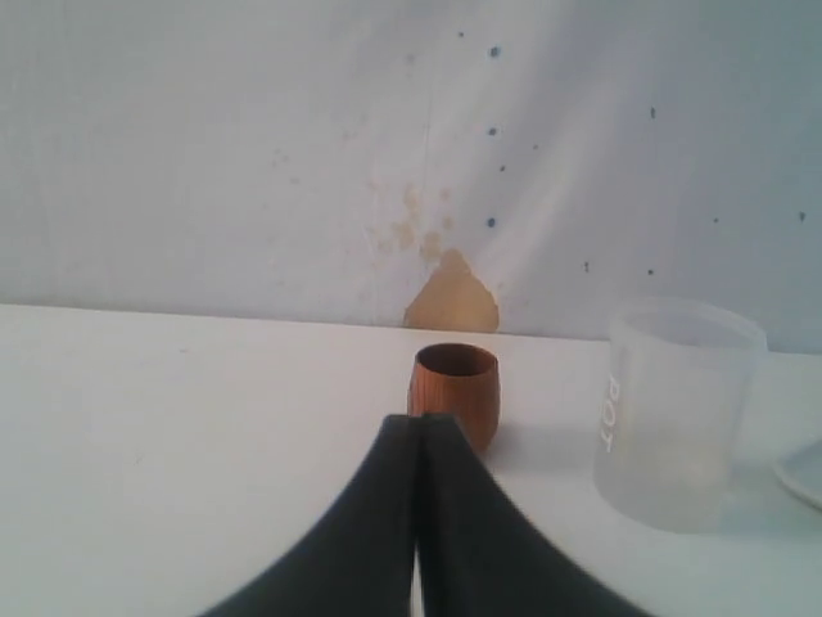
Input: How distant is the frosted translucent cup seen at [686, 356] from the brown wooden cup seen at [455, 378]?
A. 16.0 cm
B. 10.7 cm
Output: A
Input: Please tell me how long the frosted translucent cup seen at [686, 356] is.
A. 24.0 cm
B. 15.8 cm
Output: B
